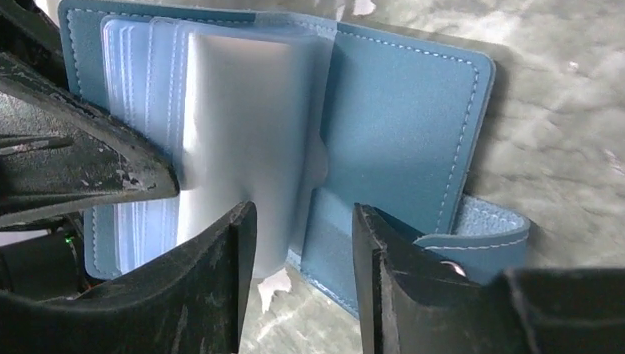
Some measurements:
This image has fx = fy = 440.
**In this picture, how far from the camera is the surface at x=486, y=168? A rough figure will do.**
That's 0.12 m.

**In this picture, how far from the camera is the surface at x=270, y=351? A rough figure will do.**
That's 0.22 m.

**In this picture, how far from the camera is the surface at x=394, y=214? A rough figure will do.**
That's 0.14 m.

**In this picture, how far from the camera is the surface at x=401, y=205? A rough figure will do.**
That's 0.14 m.

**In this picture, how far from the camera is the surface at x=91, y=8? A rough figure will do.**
That's 0.12 m.

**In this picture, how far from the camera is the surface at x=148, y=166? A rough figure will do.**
That's 0.14 m.

